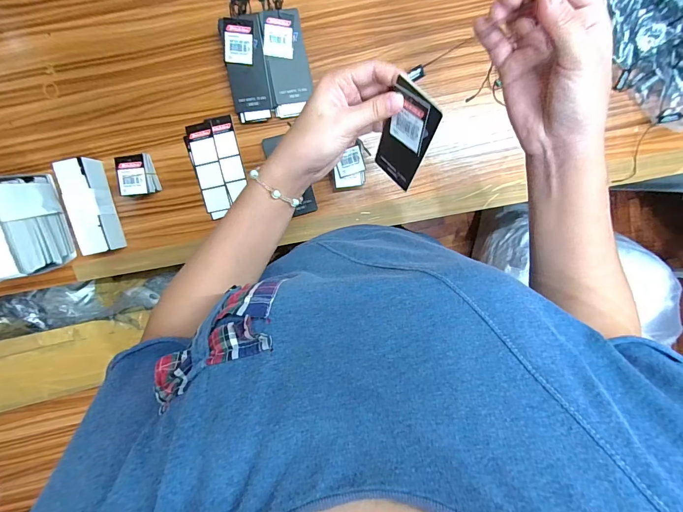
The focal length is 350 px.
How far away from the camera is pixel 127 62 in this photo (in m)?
0.473

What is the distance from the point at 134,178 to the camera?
0.454m

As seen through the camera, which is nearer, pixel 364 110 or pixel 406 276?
pixel 406 276

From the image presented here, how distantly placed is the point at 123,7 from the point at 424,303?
0.549 metres

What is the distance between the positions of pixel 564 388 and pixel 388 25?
478mm

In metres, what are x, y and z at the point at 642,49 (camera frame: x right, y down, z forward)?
(0.392, -0.269, 0.454)

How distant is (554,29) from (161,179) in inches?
18.60

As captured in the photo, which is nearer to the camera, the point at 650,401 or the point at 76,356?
the point at 650,401

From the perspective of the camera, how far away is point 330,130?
282mm

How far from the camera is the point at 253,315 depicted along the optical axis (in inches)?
8.45

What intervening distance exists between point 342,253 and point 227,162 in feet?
0.787

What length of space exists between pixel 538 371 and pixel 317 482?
0.123 meters

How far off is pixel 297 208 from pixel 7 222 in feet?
1.102

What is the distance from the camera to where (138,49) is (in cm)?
47.1

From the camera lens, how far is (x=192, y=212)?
1.629 ft

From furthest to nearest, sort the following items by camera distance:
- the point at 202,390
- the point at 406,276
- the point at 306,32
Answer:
1. the point at 306,32
2. the point at 406,276
3. the point at 202,390

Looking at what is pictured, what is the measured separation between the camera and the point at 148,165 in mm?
465

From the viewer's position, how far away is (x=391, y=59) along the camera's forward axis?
0.470m

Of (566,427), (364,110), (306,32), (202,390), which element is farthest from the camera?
(306,32)

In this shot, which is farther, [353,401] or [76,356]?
[76,356]

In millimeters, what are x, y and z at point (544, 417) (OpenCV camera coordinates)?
(98, 78, 168)

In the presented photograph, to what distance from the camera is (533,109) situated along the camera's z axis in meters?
0.261

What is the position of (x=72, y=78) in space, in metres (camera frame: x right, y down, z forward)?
(-0.363, -0.240, 0.470)
